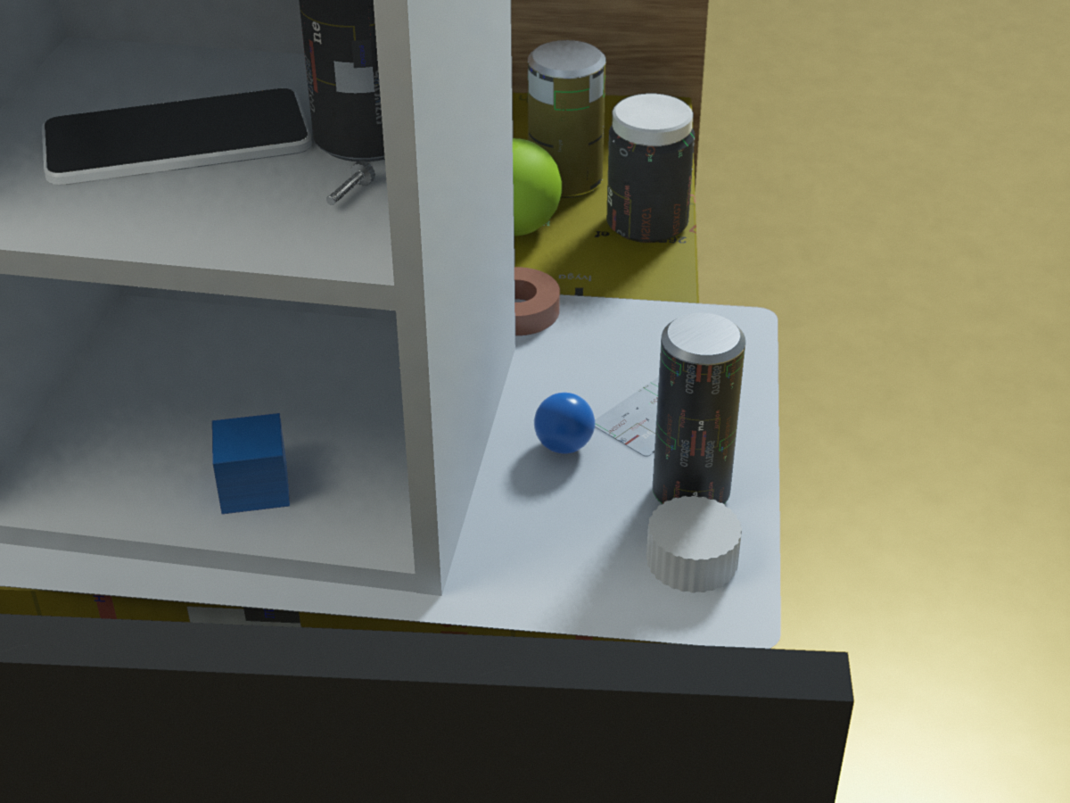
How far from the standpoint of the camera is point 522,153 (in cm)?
125.6

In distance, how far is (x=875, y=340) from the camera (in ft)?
8.741

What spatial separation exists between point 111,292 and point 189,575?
302 mm

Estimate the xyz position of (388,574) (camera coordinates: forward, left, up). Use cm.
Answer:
(96.2, 9.2, -10.8)

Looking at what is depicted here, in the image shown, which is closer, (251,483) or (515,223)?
(251,483)

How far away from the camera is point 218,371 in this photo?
1123 millimetres

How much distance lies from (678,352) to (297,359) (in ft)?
1.067

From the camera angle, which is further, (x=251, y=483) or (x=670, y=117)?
(x=670, y=117)

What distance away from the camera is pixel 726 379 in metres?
0.952

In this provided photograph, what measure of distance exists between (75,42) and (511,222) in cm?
32.7

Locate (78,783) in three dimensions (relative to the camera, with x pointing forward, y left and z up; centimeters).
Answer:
(50.8, 15.1, -12.7)

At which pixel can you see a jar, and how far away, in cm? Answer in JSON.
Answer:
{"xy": [650, 168], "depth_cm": 123.9}

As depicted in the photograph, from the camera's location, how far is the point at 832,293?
277.7cm

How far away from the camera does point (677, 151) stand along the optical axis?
123.5cm

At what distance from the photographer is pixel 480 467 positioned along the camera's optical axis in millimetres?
1063

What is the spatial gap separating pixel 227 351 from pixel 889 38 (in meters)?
2.810

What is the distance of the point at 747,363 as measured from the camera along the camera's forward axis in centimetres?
115.6

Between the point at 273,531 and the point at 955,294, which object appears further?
the point at 955,294

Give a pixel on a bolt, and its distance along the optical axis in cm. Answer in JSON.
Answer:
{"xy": [358, 177], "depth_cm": 89.7}
